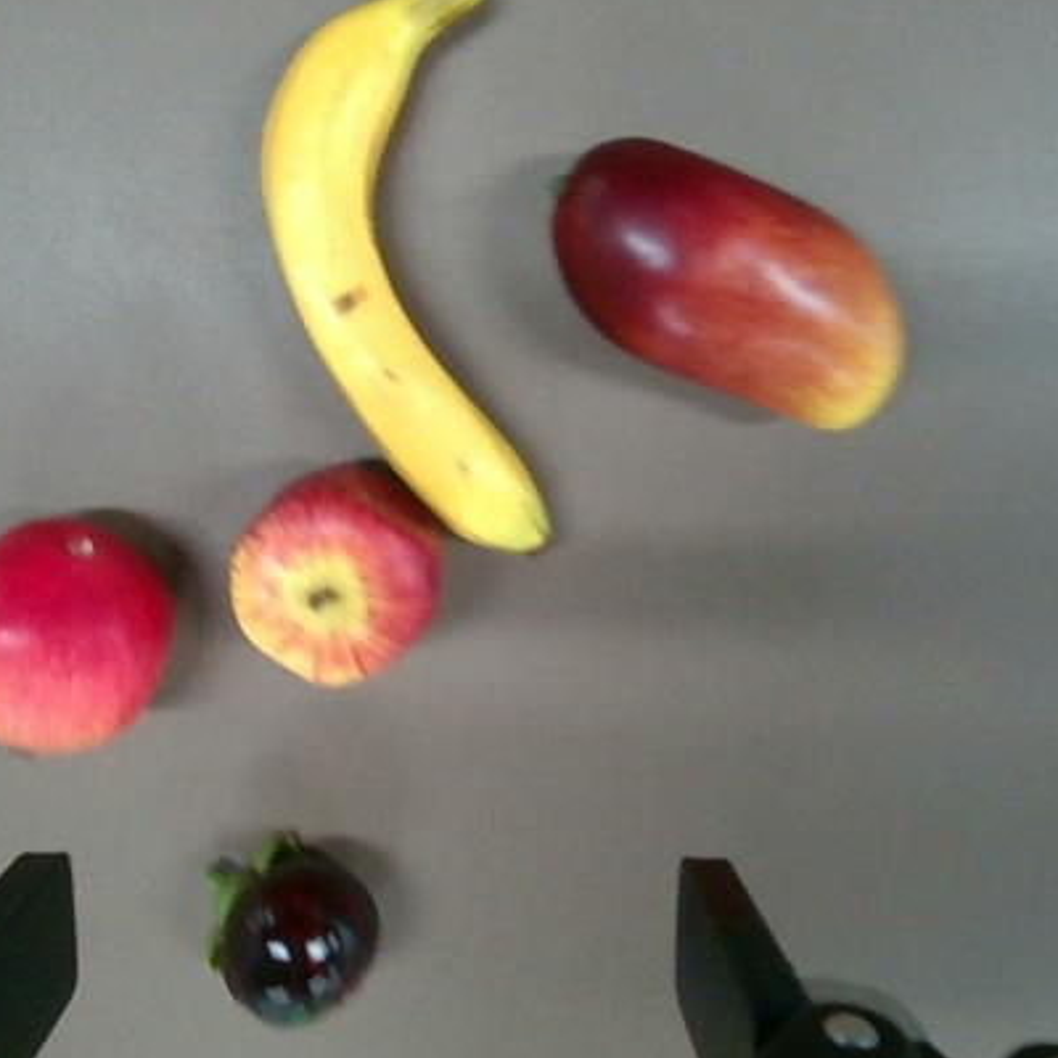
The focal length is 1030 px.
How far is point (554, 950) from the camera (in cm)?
41.4
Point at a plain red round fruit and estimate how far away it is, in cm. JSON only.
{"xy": [56, 636], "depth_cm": 32.7}
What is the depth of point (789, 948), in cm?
40.8
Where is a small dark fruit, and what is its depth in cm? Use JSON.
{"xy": [294, 929], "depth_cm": 37.2}
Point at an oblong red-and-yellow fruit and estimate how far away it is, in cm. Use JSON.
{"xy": [728, 281], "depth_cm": 29.8}
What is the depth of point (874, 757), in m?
0.388
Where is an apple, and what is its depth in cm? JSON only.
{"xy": [339, 572], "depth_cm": 32.1}
